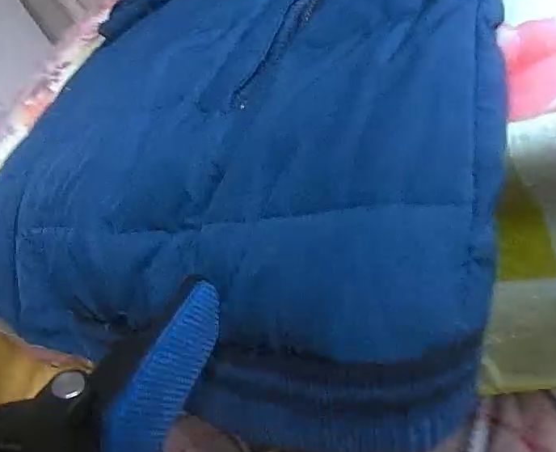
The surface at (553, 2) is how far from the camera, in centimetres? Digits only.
10.9
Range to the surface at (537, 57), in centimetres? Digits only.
10.1
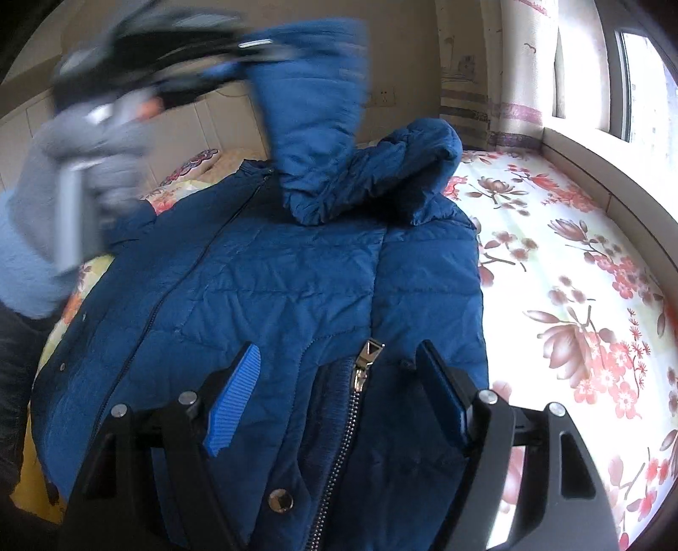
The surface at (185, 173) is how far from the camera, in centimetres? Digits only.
90.2
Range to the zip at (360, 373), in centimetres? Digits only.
12.7
